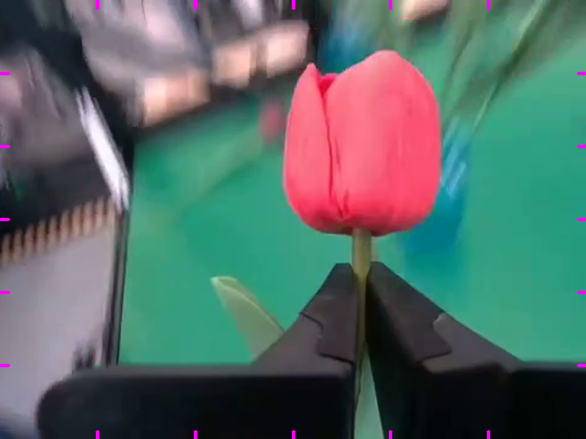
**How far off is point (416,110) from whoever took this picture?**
4 inches

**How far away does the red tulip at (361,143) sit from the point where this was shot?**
4 inches

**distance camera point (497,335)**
13 inches

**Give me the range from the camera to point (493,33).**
22 inches

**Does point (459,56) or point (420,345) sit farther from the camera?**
point (459,56)

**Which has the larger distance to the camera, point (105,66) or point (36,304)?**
point (105,66)

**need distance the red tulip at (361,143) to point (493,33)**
24 inches

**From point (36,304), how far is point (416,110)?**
23 inches

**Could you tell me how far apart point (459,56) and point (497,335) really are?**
16 inches

